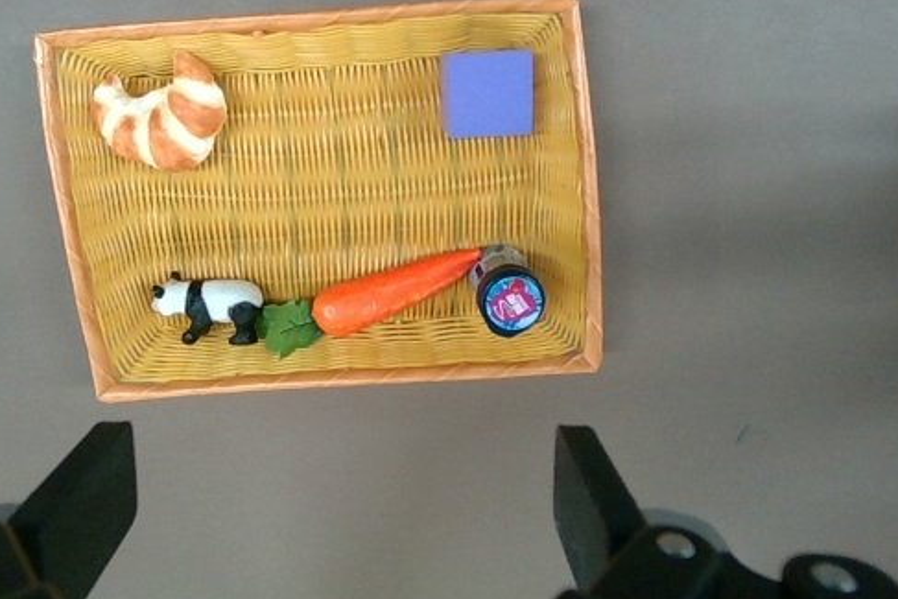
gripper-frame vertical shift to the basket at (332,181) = 1.5 inches up
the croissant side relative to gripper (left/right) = left
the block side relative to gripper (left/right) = right
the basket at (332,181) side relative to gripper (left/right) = left
